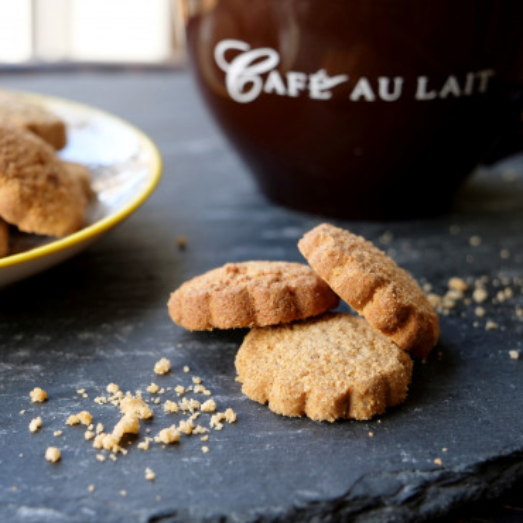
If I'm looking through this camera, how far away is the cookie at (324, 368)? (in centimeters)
33.4 centimeters

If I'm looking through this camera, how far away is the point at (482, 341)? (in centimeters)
37.2 centimeters

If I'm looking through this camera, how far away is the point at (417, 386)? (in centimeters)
34.7 centimeters

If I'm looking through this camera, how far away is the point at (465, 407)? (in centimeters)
33.8 centimeters

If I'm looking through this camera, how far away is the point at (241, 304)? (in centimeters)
34.8 centimeters

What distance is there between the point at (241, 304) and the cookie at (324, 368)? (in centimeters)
3.1 centimeters

